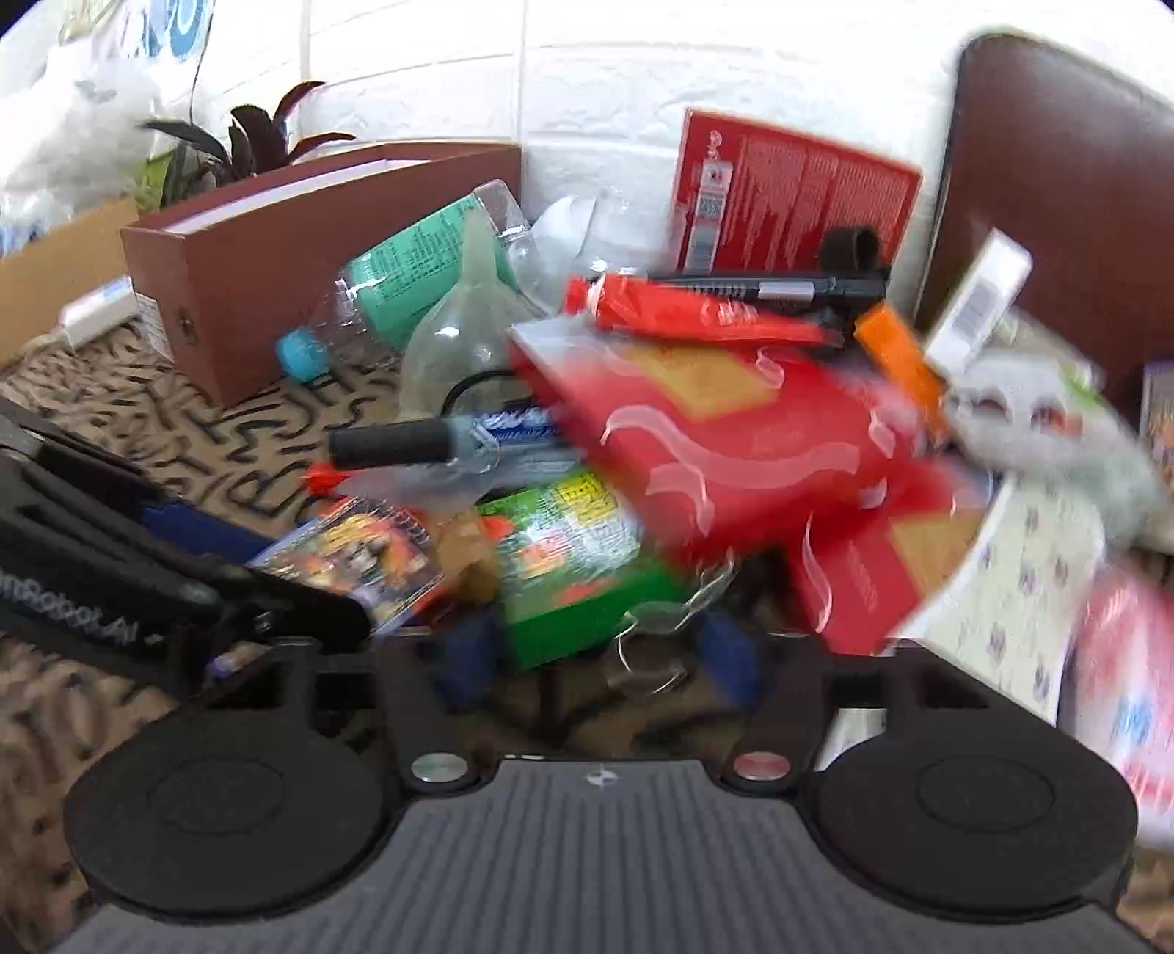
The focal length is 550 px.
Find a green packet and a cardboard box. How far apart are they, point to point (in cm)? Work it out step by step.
Green packet: at (577, 564), depth ≈ 15.3 cm
Cardboard box: at (234, 266), depth ≈ 23.0 cm
Difference in the image plane ≈ 23.3 cm
Depth difference = 23.0 − 15.3 = 7.7 cm
Distance = √(difference in the image plane² + depth difference²) = √(23.3² + 7.7²) = 24.5 cm
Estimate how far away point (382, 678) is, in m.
0.076
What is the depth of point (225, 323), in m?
0.241
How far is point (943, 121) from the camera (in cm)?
22.9
